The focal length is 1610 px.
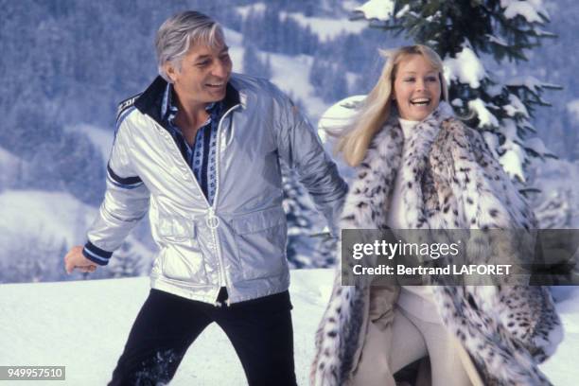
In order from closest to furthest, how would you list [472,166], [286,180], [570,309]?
[472,166] → [570,309] → [286,180]

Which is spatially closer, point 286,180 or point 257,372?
point 257,372

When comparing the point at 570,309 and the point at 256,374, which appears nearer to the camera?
the point at 256,374

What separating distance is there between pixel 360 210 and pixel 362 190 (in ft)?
0.32

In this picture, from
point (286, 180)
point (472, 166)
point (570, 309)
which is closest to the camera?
point (472, 166)

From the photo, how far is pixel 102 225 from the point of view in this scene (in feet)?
28.1

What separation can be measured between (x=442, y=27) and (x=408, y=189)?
1591 cm

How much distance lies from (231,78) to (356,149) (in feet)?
2.27

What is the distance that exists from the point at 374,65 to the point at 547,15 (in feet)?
43.1

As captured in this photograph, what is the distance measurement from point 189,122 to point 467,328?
1.64 m

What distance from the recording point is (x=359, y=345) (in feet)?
24.6

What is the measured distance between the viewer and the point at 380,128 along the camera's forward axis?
7.81 metres

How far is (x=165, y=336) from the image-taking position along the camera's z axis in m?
7.41

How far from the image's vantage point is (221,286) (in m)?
7.29

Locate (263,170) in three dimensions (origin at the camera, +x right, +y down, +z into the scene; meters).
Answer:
(-0.12, -0.10, 7.45)

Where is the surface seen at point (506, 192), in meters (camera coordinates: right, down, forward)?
(0.96, 0.00, 7.12)

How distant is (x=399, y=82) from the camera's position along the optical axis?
764cm

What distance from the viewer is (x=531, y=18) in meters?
22.6

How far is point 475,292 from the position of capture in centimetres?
704

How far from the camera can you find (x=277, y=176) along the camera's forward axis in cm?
770

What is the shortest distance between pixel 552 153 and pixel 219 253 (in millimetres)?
17828

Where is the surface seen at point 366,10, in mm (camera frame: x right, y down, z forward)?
(1092, -2578, 22734)

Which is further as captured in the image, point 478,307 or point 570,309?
point 570,309
